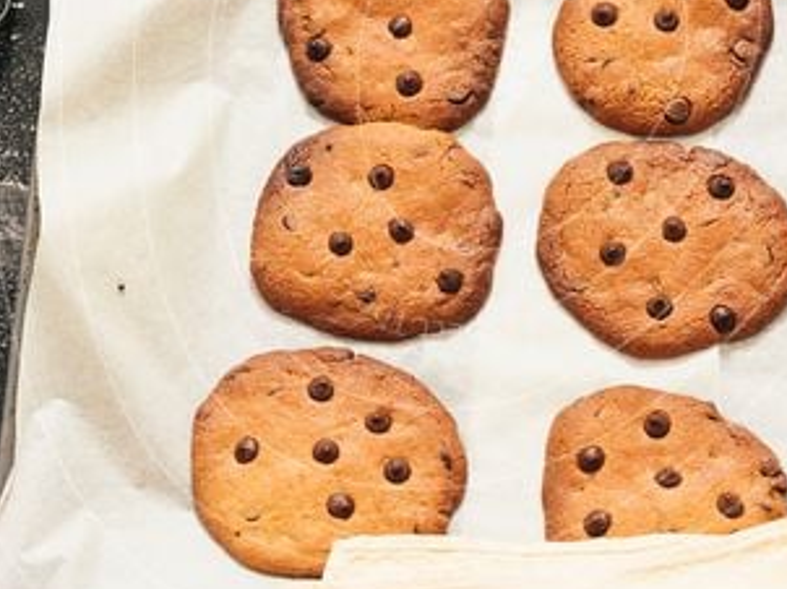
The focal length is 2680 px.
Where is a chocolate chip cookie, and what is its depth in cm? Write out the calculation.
Pixel: (321, 457)
Opposite edges: (191, 470), (462, 444)
Size in the image = sqrt((462 - 191)^2 + (470 - 444)^2) = 272 px
True size ≈ 10.6 cm
Distance = focal length * true size / size in the image = 2680 * 10.6 / 272 = 104.4 cm
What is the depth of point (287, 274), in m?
1.057
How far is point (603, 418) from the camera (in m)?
1.044
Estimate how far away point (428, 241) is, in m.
1.060
